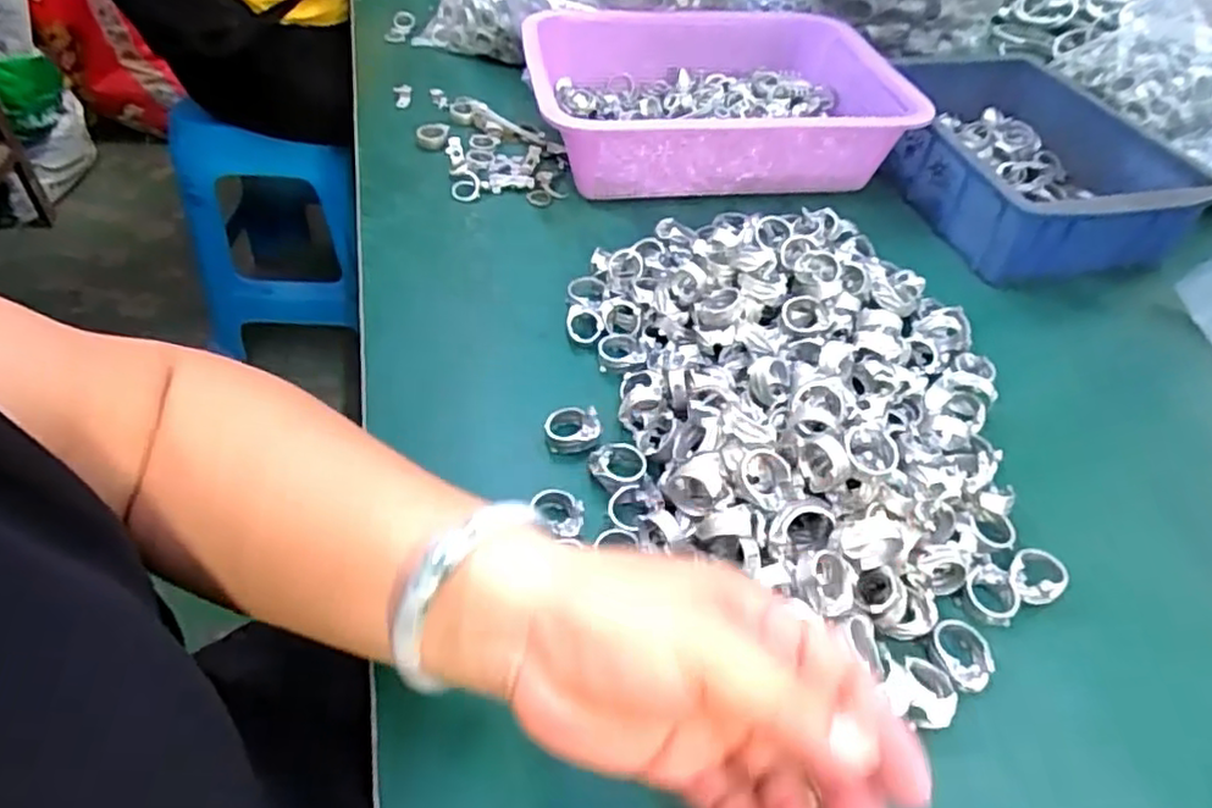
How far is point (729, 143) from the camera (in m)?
0.587
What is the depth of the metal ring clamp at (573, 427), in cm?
39.6
